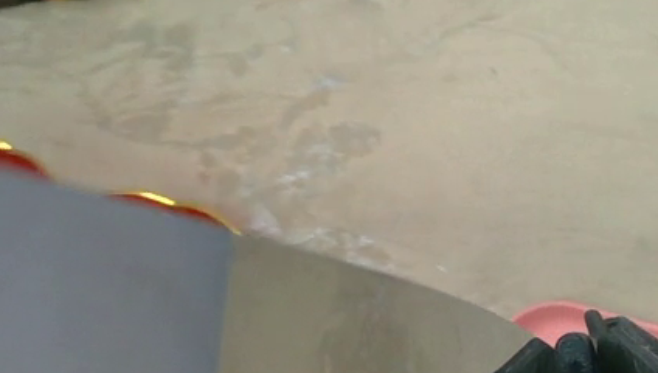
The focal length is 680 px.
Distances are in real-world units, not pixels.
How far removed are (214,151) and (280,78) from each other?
0.065m

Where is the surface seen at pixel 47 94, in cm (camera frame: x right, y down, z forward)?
(-20.8, -6.7, 57.0)

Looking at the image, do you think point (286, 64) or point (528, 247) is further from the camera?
point (286, 64)

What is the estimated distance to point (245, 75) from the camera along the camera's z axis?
0.492m

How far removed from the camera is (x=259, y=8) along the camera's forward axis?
519mm

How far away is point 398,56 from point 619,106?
14.8cm

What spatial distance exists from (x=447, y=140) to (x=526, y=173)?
2.14 inches

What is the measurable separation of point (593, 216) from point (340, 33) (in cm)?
22.1

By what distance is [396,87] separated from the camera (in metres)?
0.434

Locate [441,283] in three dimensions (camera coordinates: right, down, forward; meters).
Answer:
(0.060, 0.052, 0.357)

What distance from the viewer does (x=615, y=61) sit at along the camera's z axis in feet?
1.235

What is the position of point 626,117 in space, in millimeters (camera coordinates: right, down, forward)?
(164, -40, 357)

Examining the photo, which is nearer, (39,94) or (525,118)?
(525,118)

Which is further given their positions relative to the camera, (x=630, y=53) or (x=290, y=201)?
(x=290, y=201)

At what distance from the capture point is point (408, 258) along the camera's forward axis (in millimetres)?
374

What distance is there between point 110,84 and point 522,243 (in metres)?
0.341

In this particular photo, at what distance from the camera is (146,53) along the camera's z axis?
1.792 feet

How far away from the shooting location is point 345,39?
0.471 meters

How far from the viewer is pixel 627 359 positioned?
0.112m

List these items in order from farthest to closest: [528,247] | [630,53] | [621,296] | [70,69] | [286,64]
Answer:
[70,69]
[286,64]
[630,53]
[528,247]
[621,296]

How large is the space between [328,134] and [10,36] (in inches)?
12.90

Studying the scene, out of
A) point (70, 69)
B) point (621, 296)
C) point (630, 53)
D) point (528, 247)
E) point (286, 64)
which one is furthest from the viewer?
point (70, 69)

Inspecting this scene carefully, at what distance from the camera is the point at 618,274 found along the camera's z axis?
31.9cm
